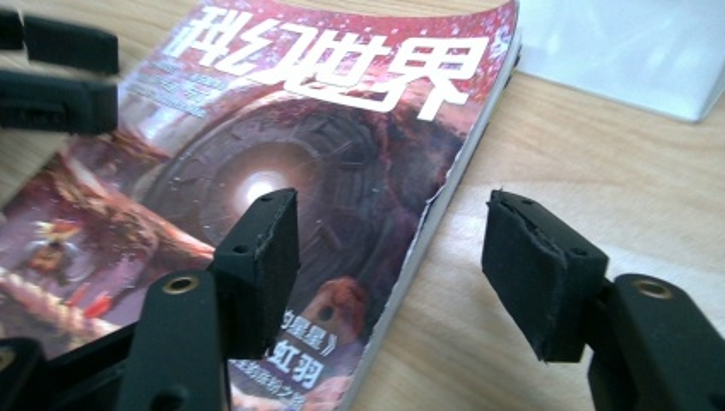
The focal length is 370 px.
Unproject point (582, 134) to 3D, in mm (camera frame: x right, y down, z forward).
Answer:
(80, -26, 134)

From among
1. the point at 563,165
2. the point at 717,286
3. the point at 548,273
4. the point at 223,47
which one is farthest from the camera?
the point at 223,47

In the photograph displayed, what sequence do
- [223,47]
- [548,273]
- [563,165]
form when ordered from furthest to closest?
[223,47] > [563,165] > [548,273]

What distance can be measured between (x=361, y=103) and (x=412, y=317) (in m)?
0.090

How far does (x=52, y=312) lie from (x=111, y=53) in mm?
142

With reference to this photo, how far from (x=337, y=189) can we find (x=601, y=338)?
9.5cm

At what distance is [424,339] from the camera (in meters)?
0.114

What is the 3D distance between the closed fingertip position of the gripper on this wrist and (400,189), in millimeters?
23

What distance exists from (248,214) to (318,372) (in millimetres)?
57

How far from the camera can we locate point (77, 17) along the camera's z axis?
249 millimetres

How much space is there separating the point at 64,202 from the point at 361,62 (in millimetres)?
153

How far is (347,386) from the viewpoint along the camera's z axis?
110mm

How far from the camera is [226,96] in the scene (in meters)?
0.182

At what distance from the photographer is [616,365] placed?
6.3cm

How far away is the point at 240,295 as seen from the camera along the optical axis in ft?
0.234

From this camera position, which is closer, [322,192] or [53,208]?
[322,192]

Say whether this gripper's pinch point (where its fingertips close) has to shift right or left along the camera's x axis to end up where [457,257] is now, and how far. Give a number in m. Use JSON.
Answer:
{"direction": "right", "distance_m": 0.023}

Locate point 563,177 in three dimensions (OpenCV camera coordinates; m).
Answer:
(0.070, -0.010, 0.128)

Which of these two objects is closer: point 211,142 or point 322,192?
point 322,192

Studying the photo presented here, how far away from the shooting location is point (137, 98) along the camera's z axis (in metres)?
0.196

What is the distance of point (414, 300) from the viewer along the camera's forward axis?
12.0 centimetres

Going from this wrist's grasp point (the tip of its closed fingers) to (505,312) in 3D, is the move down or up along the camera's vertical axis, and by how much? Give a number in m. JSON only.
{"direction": "down", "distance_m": 0.026}

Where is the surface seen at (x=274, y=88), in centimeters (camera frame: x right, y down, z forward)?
(-4.2, -5.6, 17.8)

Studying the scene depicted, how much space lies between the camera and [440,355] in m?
0.111

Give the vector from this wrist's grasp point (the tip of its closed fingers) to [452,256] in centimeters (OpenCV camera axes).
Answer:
(2.1, 1.0, 1.2)

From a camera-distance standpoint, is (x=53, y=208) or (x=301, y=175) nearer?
(x=301, y=175)

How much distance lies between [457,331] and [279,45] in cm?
16.2
